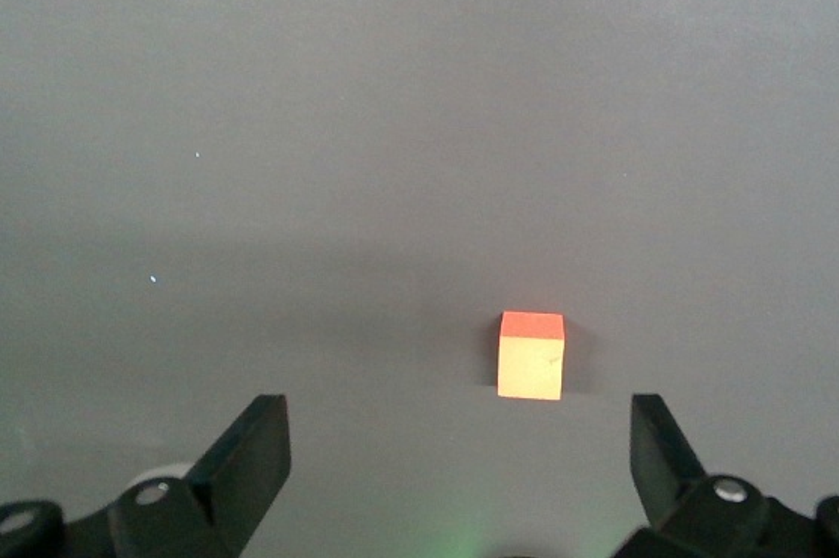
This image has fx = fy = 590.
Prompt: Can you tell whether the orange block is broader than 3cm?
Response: Yes.

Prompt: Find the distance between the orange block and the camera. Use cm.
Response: 56.7cm.

